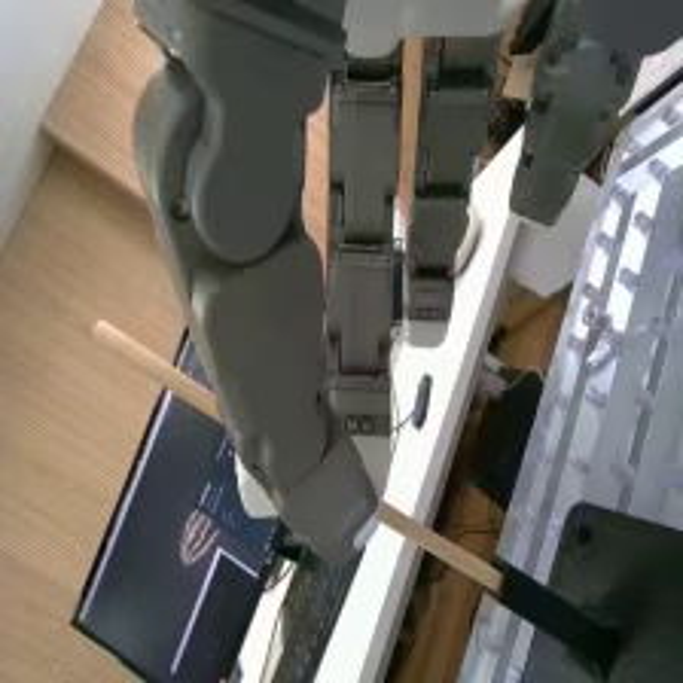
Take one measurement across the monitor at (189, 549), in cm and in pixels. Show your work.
True size ~ 33.0 cm
Edge pixels: (111, 518), (266, 580)
Size in the image = sqrt((266 - 111)**2 + (580 - 518)**2) = 167 px
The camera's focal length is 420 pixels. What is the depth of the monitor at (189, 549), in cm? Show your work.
Depth = focal length * true size / size in the image = 420 * 33.0 / 167 = 83.0 cm
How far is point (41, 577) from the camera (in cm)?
231.6
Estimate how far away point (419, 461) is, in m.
0.544
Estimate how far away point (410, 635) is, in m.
1.803
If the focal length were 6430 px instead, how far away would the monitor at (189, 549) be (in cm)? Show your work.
Depth = focal length * true size / size in the image = 6430 * 33.0 / 167 = 1270.6 cm
